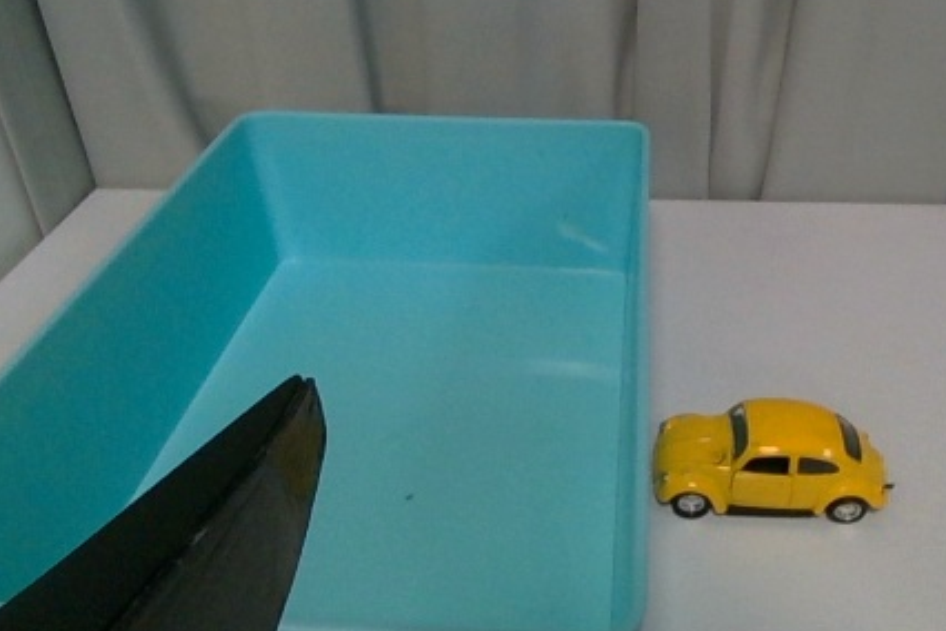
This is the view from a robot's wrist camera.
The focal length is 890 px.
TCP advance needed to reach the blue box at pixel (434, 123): 38.7 cm
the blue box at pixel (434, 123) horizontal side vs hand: Left
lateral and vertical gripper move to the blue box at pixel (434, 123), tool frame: 9.5 cm left, 14.9 cm down
